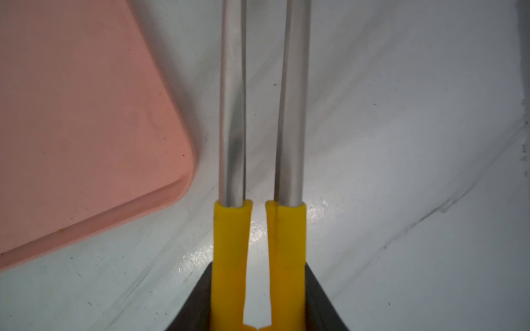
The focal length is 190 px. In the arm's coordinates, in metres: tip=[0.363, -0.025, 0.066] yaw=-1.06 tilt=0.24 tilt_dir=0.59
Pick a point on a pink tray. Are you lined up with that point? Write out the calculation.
Pink tray: at (98, 157)
Where the gripper would land: (260, 219)
Gap right in the picture ≈ -0.118 m
Gap up in the picture ≈ 0.045 m
Picture right, in the arm's axes = (cos(yaw), sin(yaw)) = (cos(-1.06), sin(-1.06)) = (0.489, -0.872)
Picture up, in the arm's axes = (-sin(yaw), cos(yaw)) = (0.872, 0.489)
Move = gap right × picture right + gap up × picture up = -0.118 × (0.489, -0.872) + 0.045 × (0.872, 0.489) = (-0.018, 0.125) m
Target = tip + move = (0.363, -0.025) + (-0.018, 0.125) = (0.345, 0.100) m
Length of the move = √((-0.018)² + 0.125²) = 0.126 m
Lined up (within 0.02 m)? 0.126 ≥ 0.02, so no
